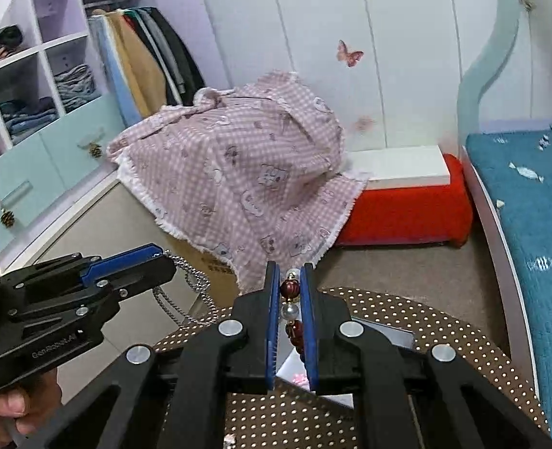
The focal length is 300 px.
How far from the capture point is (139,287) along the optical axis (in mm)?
159

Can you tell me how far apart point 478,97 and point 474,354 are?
4.184ft

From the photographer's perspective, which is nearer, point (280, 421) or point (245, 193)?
point (280, 421)

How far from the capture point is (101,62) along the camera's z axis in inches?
35.73

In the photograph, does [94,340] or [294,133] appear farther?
[294,133]

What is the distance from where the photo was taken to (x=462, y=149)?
120.2 cm

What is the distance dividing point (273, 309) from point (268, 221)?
840mm

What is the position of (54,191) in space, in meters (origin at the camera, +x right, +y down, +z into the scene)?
(-0.754, -0.091, 0.801)

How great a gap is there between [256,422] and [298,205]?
977 millimetres

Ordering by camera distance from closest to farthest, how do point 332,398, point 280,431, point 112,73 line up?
point 332,398, point 280,431, point 112,73

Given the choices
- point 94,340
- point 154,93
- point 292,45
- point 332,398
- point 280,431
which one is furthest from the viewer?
point 292,45

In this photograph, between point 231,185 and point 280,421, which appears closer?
point 280,421

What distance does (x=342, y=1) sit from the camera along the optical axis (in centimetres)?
100.5

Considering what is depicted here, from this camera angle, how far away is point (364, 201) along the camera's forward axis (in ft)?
3.969

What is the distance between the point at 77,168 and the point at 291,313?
3.501 ft

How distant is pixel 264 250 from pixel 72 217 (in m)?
0.640

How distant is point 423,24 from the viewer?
0.954 meters

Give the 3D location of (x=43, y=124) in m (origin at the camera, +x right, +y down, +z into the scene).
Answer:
(-0.802, -0.314, 0.741)

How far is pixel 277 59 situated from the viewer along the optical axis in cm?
126.8

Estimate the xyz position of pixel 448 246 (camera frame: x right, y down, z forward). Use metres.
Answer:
(0.822, 0.122, 1.260)

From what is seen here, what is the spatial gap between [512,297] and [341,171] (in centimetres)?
88.9

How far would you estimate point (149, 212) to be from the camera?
1.106 m

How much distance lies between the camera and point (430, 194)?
3.589 feet
